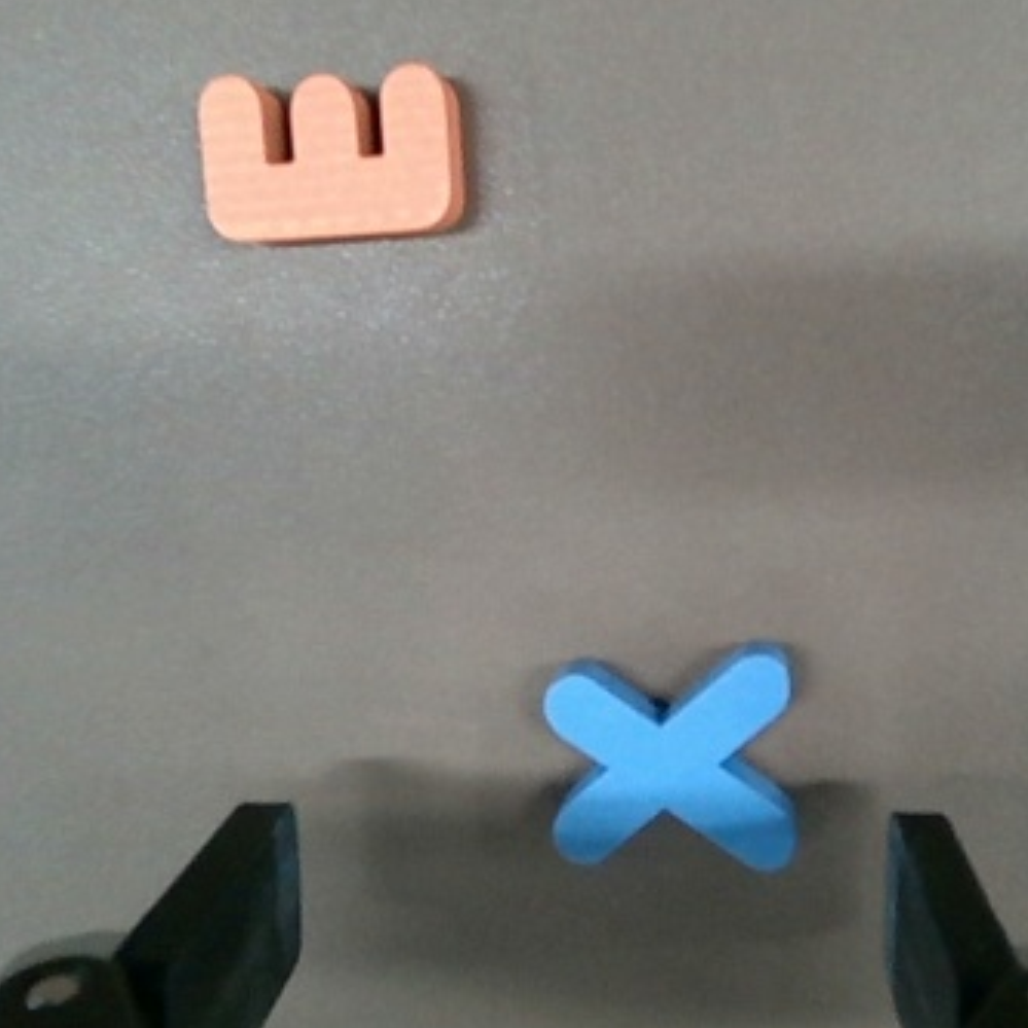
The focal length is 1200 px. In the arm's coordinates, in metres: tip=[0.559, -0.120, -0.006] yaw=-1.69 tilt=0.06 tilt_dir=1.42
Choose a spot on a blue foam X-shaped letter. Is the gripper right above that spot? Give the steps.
Blue foam X-shaped letter: at (674, 760)
Spot straight below the gripper: (593, 879)
Error right in the image ≈ 0.012 m
Error up in the image ≈ 0.021 m
Image right, in the arm's axes = (cos(yaw), sin(yaw)) = (cos(-1.69), sin(-1.69)) = (-0.119, -0.993)
Image up, in the arm's axes = (-sin(yaw), cos(yaw)) = (0.993, -0.119)
Move = error right × image right + error up × image up = 0.012 × (-0.119, -0.993) + 0.021 × (0.993, -0.119) = (0.019, -0.014) m
Target = tip + move = (0.559, -0.120) + (0.019, -0.014) = (0.578, -0.134) m
Length of the move = √(0.019² + (-0.014)²) = 0.024 m
Lined up (within 0.02 m)? 0.024 ≥ 0.02, so no
